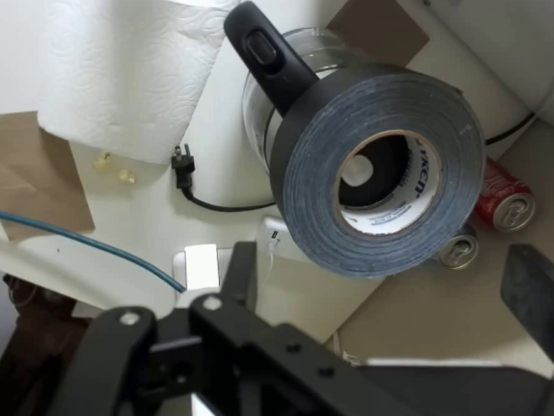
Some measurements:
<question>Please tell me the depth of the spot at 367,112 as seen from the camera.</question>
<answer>288 millimetres</answer>
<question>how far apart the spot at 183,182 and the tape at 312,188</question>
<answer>300 millimetres</answer>
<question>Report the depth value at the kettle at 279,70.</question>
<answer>336 millimetres</answer>
